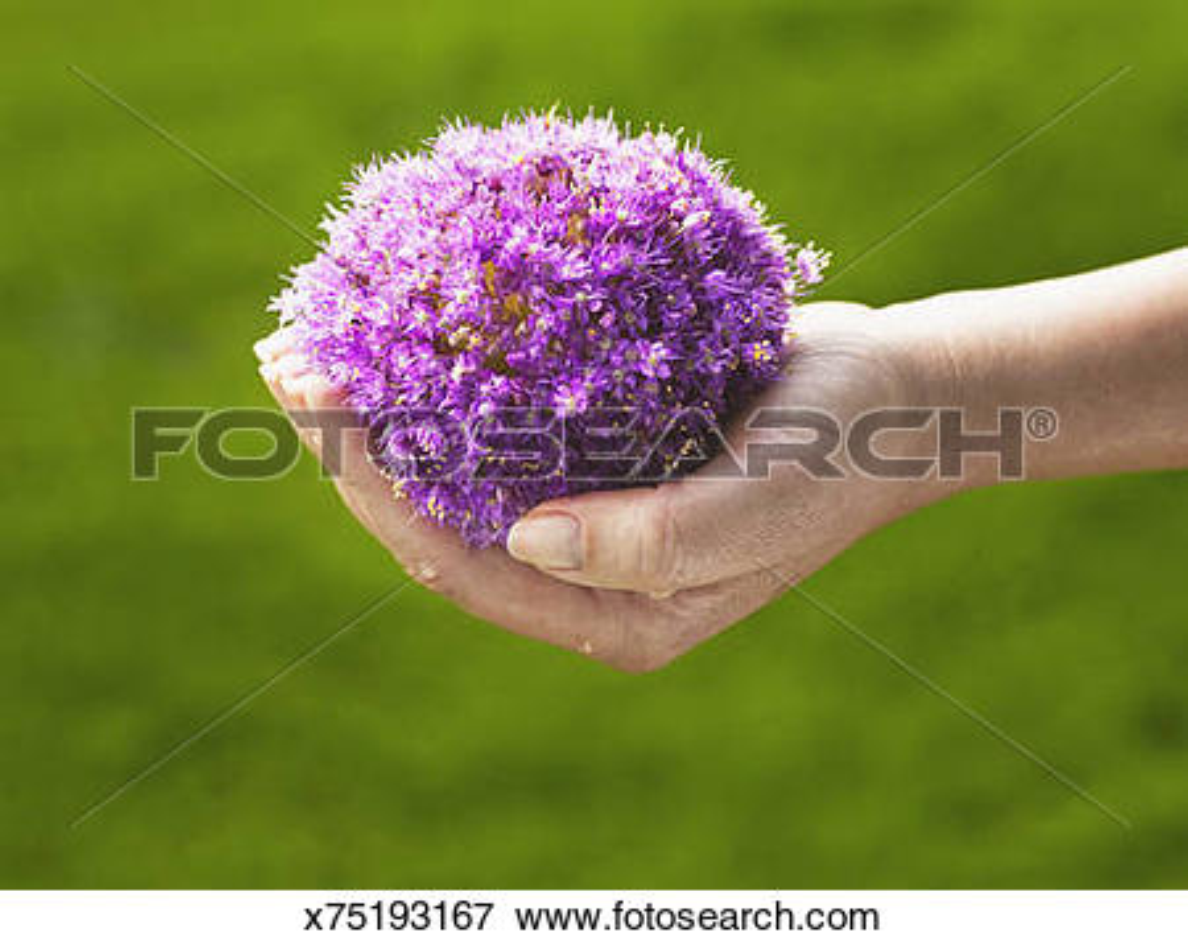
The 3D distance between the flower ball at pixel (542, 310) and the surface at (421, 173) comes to 5cm.
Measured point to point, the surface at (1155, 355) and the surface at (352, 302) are 21cm apart.
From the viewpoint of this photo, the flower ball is 47cm away.
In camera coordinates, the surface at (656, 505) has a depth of 50cm.
